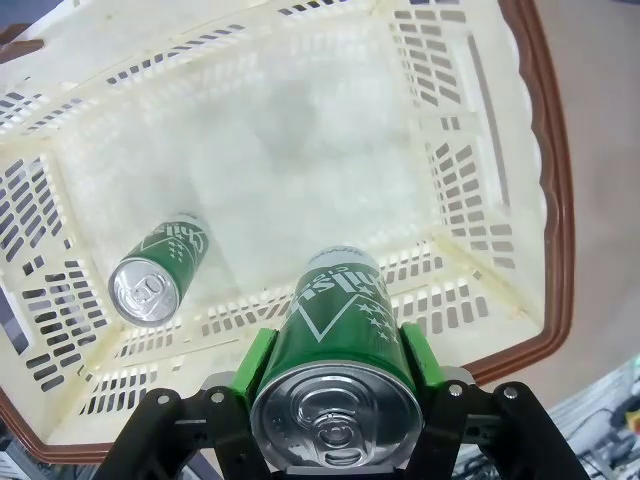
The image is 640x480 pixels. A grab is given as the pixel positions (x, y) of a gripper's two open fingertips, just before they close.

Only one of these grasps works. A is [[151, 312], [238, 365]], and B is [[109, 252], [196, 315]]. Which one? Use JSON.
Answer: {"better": "B", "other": "finger_hits_object"}

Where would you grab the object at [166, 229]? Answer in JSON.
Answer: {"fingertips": [[120, 243], [193, 309]]}

